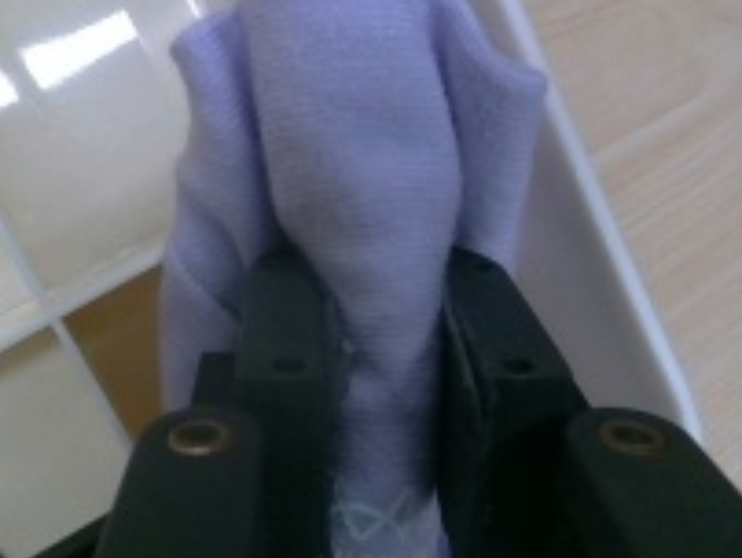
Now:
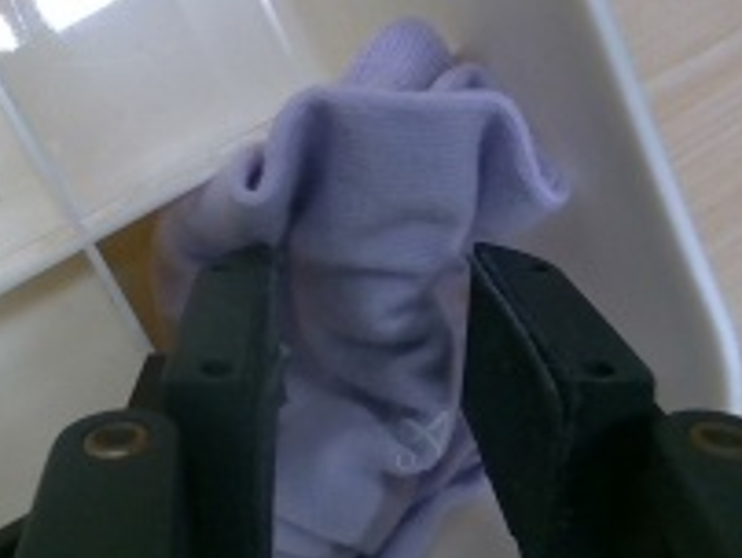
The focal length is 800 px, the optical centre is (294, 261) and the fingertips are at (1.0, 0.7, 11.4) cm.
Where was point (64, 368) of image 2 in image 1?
[36, 443]
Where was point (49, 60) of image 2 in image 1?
[17, 130]
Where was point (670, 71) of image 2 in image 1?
[633, 134]
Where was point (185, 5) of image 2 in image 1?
[159, 70]
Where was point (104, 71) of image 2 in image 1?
[72, 140]
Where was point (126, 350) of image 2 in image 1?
[97, 422]
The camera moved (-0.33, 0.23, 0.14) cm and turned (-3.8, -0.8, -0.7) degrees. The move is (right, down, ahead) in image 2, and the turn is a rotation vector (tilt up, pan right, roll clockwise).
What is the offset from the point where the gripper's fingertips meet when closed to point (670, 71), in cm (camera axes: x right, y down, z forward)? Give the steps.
Same point in image 1: (633, 134)
Lens distortion: small
Corrected for the turn = (633, 134) rotated by (3.8, 0.8, 0.7) degrees = (653, 82)
Shift in x = 653 − 670 = -17 px
Pixels from centre = 653 − 294 = 359 px
Depth = (focal length × move right − pixels from centre × move ahead) ÷ shift = (800 × (-0.33) − 359 × 0.14) ÷ (-17) = (-264 − 50.26) ÷ (-17) = -314.26 ÷ (-17) = 18.5 cm
Right of the camera = (x − centre x) × depth ÷ focal length = (670 − 294) × 18.5 ÷ 800 = 8.7 cm
Down from the camera = (y − centre y) × depth ÷ focal length = (71 − 261) × 18.5 ÷ 800 = -4.4 cm
Offset = (right, down, depth) − fingertips = (8.7, -4.4, 18.5) − (1.0, 0.7, 11.4) = (7.7, -5.1, 7.1) cm
Between the fingers? no
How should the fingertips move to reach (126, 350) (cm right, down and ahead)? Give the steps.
Same point in image 1: (97, 422)
Lens distortion: small
Corrected for the turn = (97, 422) rotated by (3.8, 0.8, 0.7) degrees = (109, 365)
Shift in x = 109 − 126 = -17 px
Pixels from centre = 109 − 294 = -185 px
Depth = (focal length × move right − pixels from centre × move ahead) ÷ shift = (800 × (-0.33) − (-185) × 0.14) ÷ (-17) = (-264 − (-25.9)) ÷ (-17) = -238.1 ÷ (-17) = 14.0 cm
Right of the camera = (x − centre x) × depth ÷ focal length = (126 − 294) × 14.0 ÷ 800 = -2.9 cm
Down from the camera = (y − centre y) × depth ÷ focal length = (350 − 261) × 14.0 ÷ 800 = 1.6 cm
Offset = (right, down, depth) − fingertips = (-2.9, 1.6, 14.0) − (1.0, 0.7, 11.4) = (-3.9, 0.9, 2.6) cm
Between the fingers? no
